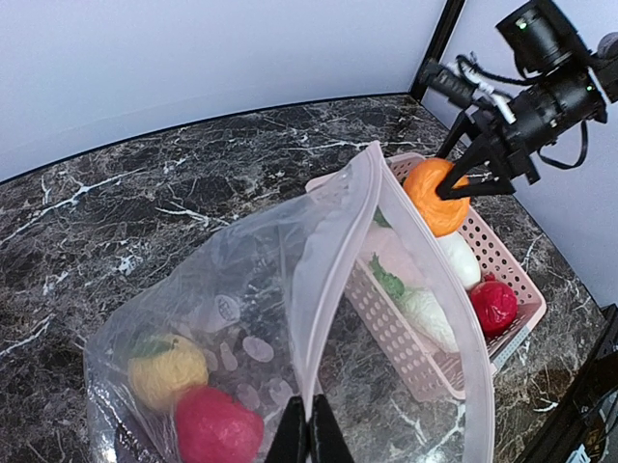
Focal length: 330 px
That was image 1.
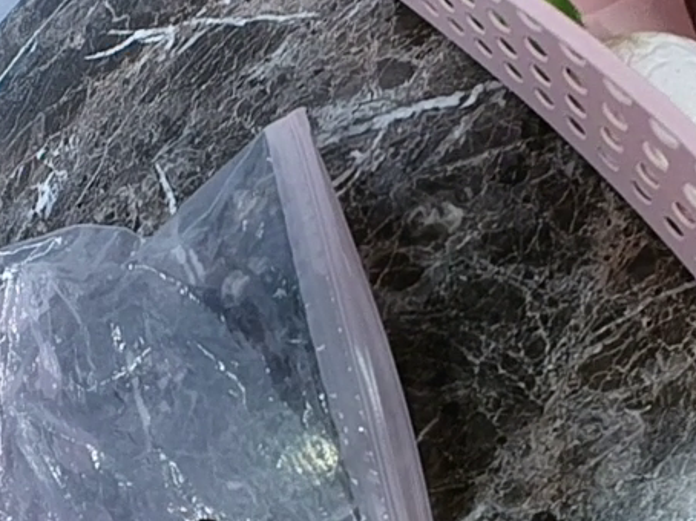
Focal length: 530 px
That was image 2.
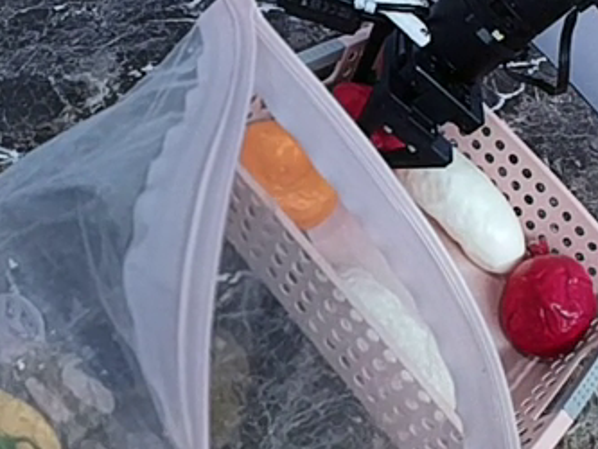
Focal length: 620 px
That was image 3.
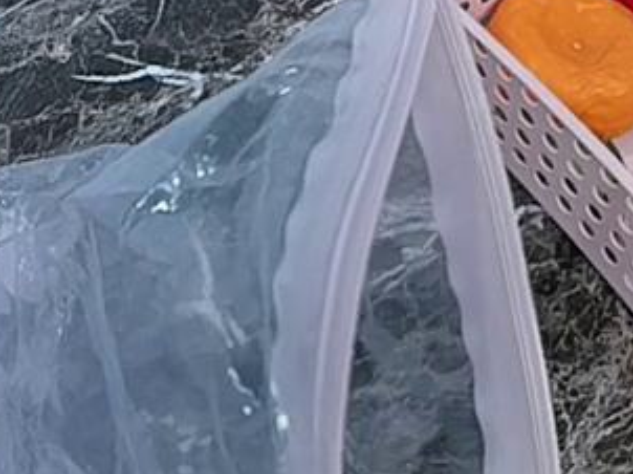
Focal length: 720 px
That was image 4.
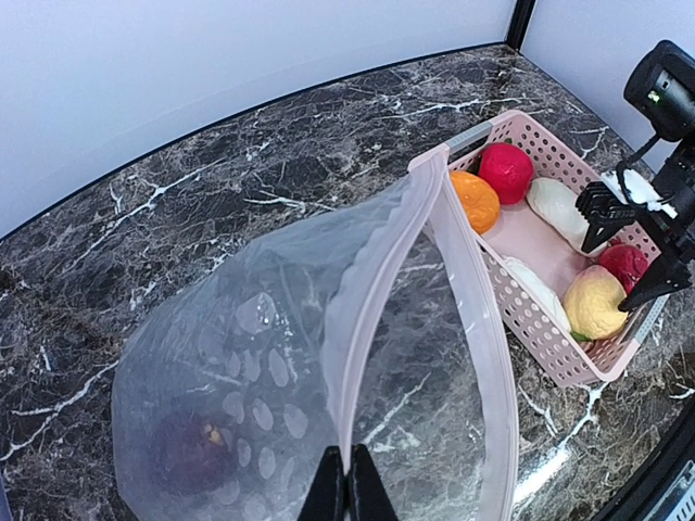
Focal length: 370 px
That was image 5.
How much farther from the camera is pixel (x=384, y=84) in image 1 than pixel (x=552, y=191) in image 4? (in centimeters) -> 45.6 centimetres
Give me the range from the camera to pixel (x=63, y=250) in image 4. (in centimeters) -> 33.2 centimetres
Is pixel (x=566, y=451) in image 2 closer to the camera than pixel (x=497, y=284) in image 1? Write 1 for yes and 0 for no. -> 1
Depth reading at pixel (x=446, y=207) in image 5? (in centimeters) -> 12.9 centimetres
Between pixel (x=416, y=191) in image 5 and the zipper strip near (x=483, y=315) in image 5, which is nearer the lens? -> the zipper strip near (x=483, y=315) in image 5
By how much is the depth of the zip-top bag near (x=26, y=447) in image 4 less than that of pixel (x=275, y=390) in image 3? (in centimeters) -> 8.1 centimetres
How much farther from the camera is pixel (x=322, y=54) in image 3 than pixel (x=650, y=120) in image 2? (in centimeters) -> 32.7 centimetres
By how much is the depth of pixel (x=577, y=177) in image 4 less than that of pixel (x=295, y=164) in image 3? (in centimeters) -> 13.5 centimetres
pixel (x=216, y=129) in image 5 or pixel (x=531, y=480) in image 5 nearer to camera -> pixel (x=531, y=480) in image 5
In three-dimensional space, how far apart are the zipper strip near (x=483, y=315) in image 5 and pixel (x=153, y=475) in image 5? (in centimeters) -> 33.1 centimetres
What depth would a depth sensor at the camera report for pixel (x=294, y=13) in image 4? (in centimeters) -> 39.0 centimetres
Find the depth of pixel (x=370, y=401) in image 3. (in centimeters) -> 36.4 centimetres
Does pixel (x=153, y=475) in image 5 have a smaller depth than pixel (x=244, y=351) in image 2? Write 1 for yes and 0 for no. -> 0
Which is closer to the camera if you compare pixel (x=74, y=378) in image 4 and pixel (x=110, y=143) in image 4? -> pixel (x=74, y=378) in image 4
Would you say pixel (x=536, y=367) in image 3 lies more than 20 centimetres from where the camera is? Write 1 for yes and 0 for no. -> 1
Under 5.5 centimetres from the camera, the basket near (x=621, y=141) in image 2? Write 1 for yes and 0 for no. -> 0
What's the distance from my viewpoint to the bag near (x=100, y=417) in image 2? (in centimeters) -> 22.9 centimetres
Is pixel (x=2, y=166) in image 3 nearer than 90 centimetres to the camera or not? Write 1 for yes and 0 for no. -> 1
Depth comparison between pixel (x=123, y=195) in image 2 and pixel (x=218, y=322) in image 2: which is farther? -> pixel (x=123, y=195) in image 2
